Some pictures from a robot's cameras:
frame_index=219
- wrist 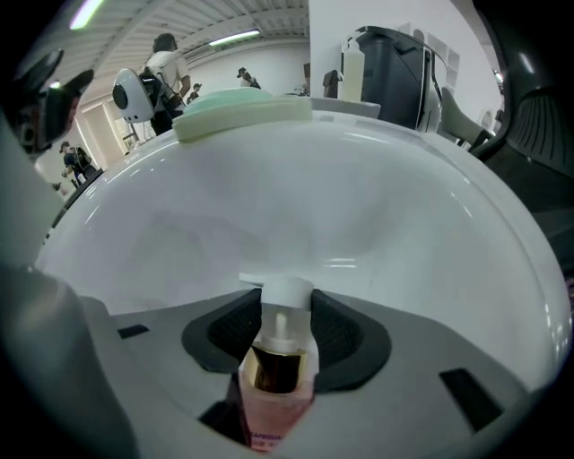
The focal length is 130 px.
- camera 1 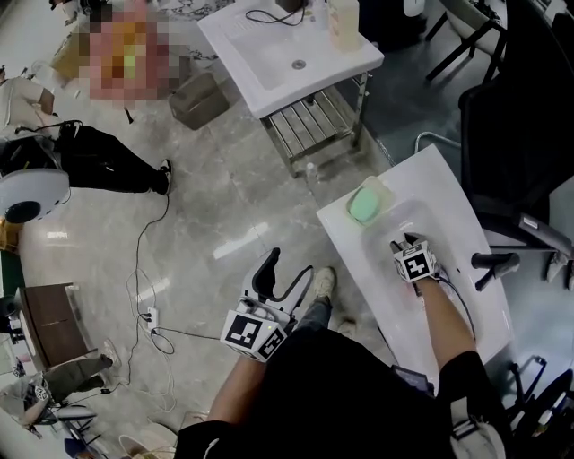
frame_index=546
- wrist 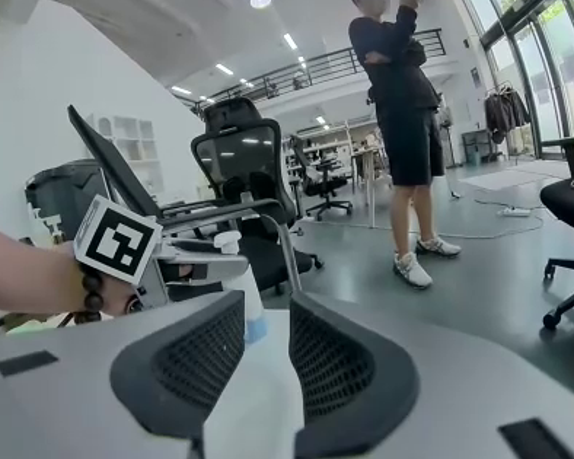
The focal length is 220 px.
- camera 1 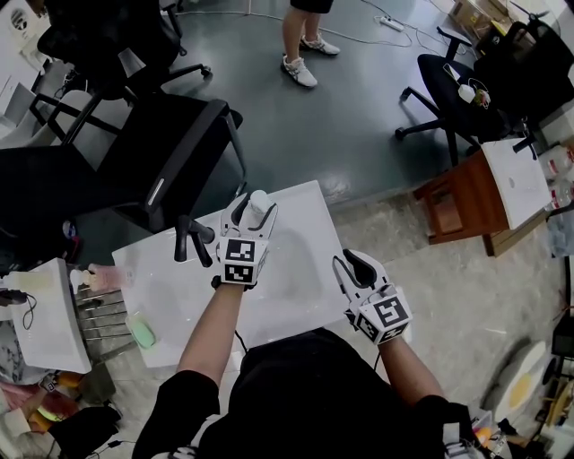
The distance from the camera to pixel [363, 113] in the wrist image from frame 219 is 34 centimetres.
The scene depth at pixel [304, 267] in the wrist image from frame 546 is 70 centimetres.
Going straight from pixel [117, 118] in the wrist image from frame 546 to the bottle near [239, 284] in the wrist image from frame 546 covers 315 centimetres.
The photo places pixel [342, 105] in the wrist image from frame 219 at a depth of 33 centimetres.
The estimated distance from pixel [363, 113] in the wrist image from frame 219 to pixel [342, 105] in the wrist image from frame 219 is 8 centimetres.
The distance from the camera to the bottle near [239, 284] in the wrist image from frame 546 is 28 centimetres.
